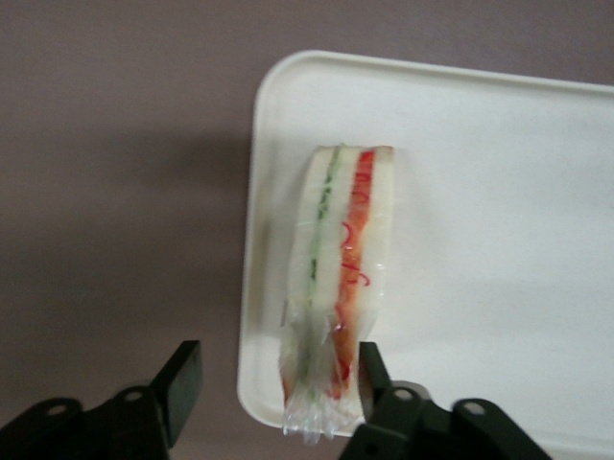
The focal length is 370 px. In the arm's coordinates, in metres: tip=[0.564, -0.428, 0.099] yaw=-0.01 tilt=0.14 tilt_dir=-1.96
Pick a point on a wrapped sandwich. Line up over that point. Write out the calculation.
Wrapped sandwich: at (338, 277)
Spot straight below the gripper: (285, 337)
Gap right in the picture ~ 0.025 m
Gap up in the picture ~ 0.031 m
Picture right, in the arm's axes = (cos(yaw), sin(yaw)) = (cos(-0.01), sin(-0.01)) = (1.000, -0.010)
Picture up, in the arm's axes = (-sin(yaw), cos(yaw)) = (0.010, 1.000)
Move = gap right * picture right + gap up * picture up = 0.025 * (1.000, -0.010) + 0.031 * (0.010, 1.000) = (0.025, 0.031) m
New position = tip + move = (0.564, -0.428) + (0.025, 0.031) = (0.589, -0.397) m
Distance to move = sqrt(0.025**2 + 0.031**2) = 0.040 m
Already lined up (within 0.02 m)? 0.040 >= 0.02, so no
